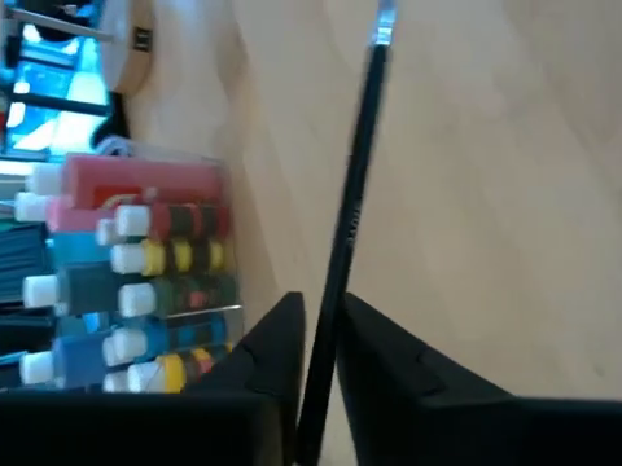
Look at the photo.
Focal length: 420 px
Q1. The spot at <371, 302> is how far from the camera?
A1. 11 in

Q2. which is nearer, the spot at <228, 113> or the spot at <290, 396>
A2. the spot at <290, 396>

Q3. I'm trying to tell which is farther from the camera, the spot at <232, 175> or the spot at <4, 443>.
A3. the spot at <232, 175>

